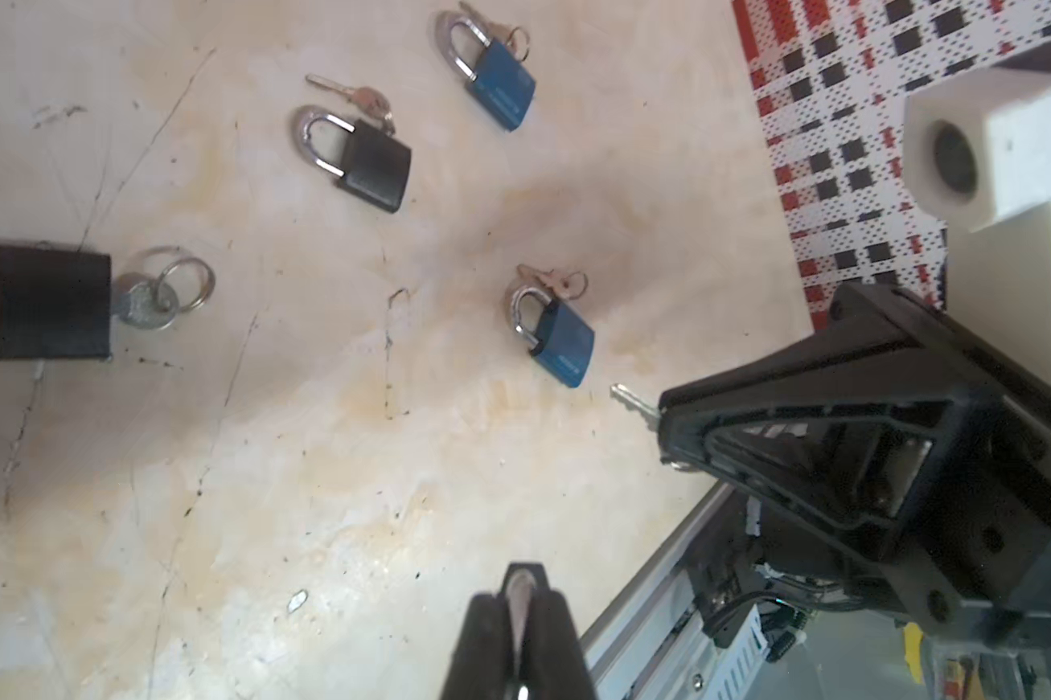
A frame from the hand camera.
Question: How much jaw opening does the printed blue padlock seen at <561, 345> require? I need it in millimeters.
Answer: 36 mm.

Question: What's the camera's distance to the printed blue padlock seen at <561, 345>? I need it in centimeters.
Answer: 30.7 cm.

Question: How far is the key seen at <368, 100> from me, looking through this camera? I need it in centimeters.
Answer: 26.1 cm.

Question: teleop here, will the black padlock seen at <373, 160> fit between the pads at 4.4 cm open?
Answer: Yes.

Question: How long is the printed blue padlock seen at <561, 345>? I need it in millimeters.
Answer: 59 mm.

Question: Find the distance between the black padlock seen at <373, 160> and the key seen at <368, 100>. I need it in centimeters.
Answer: 3.6 cm.

